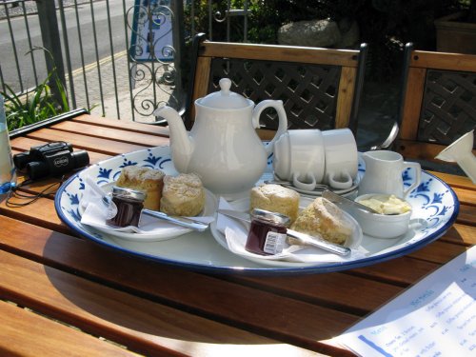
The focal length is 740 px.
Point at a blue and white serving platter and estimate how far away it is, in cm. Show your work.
Position in the image: (223, 260)
Endpoints: (57, 211), (443, 231)
Span in the image = √((443 − 57)² + (231 − 211)²) = 387 px
Physical span ≈ 49.6 cm
Distance from the camera = focal length × physical span / span in the image = 740 × 49.6 / 387 = 94.8 cm
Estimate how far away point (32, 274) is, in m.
0.896
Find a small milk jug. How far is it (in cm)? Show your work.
Position in the image: (386, 173)
Endpoints: (366, 171), (420, 177)
Span in the image = √((420 − 366)² + (177 − 171)²) = 54 px
Physical span ≈ 7.5 cm
Distance from the camera = focal length × physical span / span in the image = 740 × 7.5 / 54 = 102.8 cm
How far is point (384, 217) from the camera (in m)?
0.945
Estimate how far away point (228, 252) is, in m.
0.924
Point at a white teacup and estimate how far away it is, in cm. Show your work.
Position in the image: (340, 158)
Endpoints: (339, 128), (341, 188)
Span in the image = √((341 − 339)² + (188 − 128)²) = 60 px
Physical span ≈ 8.4 cm
Distance from the camera = focal length × physical span / span in the image = 740 × 8.4 / 60 = 103.6 cm
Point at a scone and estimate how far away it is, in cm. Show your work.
Position in the image: (324, 221)
Endpoints: (299, 213), (351, 230)
Span in the image = √((351 − 299)² + (230 − 213)²) = 55 px
Physical span ≈ 6.9 cm
Distance from the camera = focal length × physical span / span in the image = 740 × 6.9 / 55 = 92.8 cm
